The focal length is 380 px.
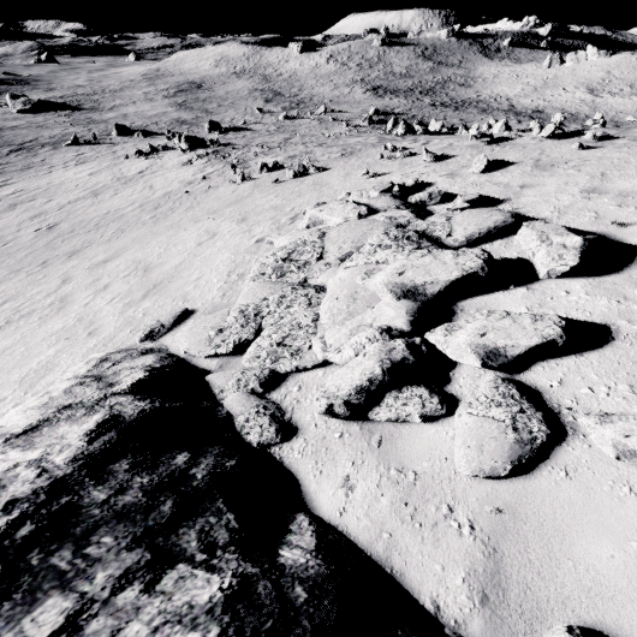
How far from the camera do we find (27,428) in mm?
4084

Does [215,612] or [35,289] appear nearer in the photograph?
[215,612]

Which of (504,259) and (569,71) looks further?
(569,71)

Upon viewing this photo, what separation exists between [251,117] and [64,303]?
165 feet

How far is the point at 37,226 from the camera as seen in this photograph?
658 inches

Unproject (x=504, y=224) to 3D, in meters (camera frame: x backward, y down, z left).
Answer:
(-6.28, -1.54, -3.03)

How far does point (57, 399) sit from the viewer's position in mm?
4528

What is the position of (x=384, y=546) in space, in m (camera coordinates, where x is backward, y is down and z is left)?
(-2.97, 1.77, -0.51)

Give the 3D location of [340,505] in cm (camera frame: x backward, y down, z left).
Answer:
(-335, 164, -19)

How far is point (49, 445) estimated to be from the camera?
372 cm

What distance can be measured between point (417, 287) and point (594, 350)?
2.07 meters

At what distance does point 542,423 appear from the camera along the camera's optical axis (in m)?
3.24

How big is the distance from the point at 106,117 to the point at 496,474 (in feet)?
225

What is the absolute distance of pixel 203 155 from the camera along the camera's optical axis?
26494mm

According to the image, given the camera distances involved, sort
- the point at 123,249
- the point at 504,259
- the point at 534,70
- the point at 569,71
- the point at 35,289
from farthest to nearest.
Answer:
the point at 534,70, the point at 569,71, the point at 123,249, the point at 35,289, the point at 504,259

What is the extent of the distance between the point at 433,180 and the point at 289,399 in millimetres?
7817

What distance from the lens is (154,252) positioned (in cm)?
1116

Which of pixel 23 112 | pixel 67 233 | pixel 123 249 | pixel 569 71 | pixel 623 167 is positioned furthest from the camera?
pixel 569 71

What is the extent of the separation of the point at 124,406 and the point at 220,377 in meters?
1.23

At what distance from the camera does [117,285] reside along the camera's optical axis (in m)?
9.84

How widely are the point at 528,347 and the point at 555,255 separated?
177cm

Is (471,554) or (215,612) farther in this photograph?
(471,554)

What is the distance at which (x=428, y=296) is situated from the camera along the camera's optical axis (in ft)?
16.7
